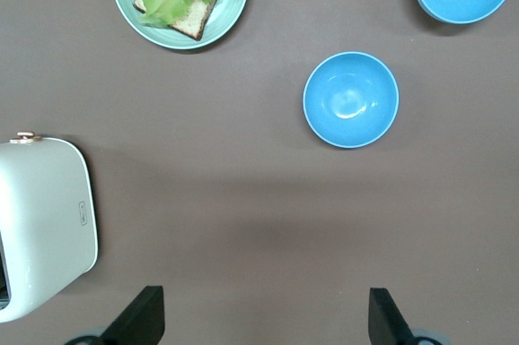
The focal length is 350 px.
the toaster at (48,240) forward separation from the jaw tips along the gripper's pointing direction: 11.3 in.
the toaster at (48,240) left/right of gripper: Left.
